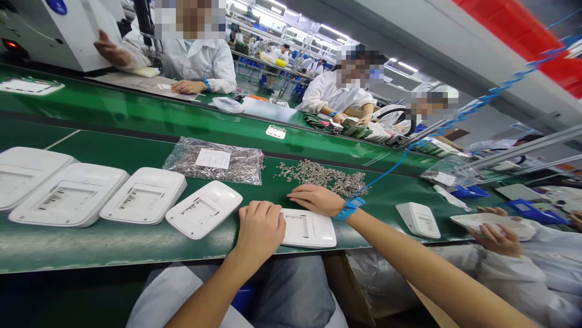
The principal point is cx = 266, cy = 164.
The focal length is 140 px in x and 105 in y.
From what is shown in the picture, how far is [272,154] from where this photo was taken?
55.9cm

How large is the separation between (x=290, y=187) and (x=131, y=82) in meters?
0.870

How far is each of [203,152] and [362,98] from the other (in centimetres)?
128.7

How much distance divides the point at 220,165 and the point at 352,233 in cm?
41.5

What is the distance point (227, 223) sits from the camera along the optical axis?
0.327 m

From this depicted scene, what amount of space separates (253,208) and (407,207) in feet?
1.866

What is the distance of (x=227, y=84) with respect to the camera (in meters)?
0.850

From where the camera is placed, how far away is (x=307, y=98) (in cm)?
99.5

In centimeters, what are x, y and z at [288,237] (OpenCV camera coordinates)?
(4.8, 20.7, 30.7)

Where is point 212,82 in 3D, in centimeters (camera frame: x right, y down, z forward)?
(-29.3, -59.0, 77.8)

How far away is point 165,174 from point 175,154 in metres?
0.109

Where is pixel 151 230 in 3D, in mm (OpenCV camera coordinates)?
(-204, 155, 255)

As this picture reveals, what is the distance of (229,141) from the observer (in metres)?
1.293

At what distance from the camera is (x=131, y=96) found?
2.276ft

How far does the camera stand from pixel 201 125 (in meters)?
1.187

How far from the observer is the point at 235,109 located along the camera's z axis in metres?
0.671

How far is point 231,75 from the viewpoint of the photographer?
880 millimetres
